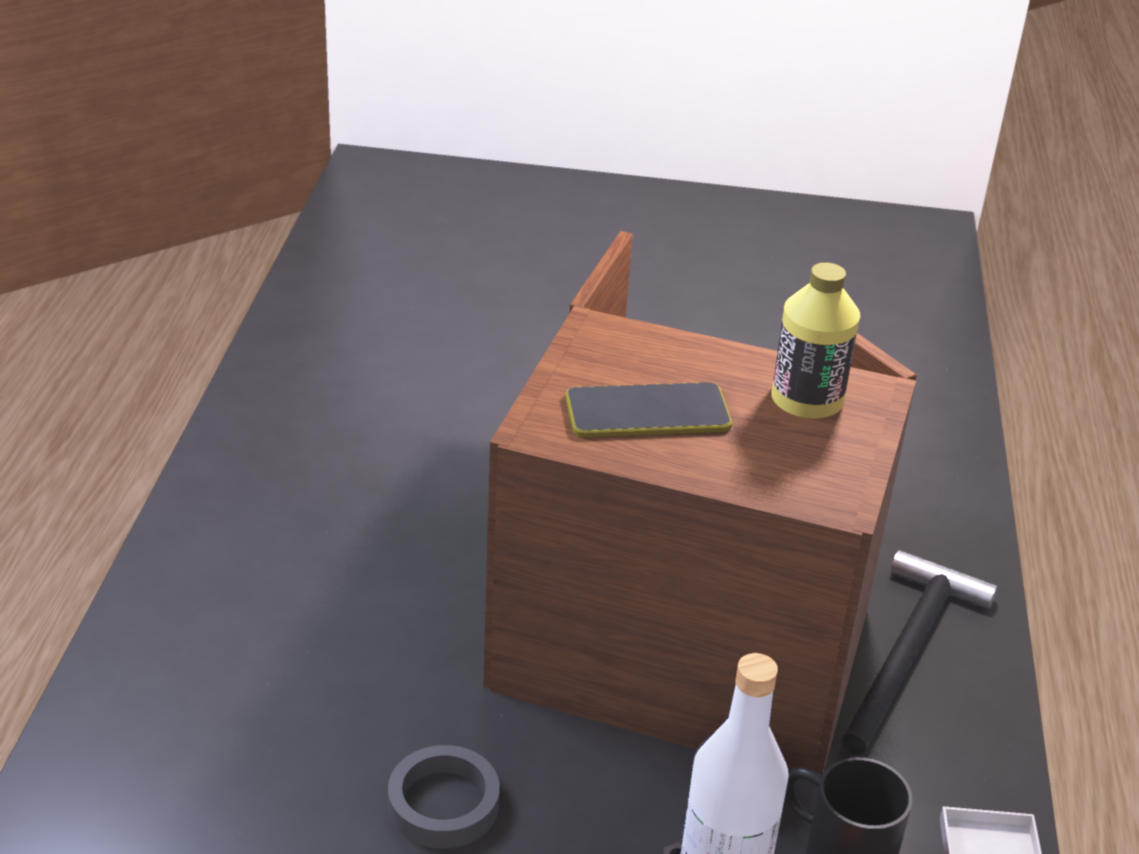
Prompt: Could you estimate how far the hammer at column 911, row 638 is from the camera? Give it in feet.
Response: Somewhere near 5.6ft.

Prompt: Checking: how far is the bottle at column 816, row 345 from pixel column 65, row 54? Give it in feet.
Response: It's about 8.0ft.

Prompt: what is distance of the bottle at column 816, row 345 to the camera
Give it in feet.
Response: About 4.8ft.

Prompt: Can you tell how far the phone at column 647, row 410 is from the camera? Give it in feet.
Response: Roughly 4.9ft.

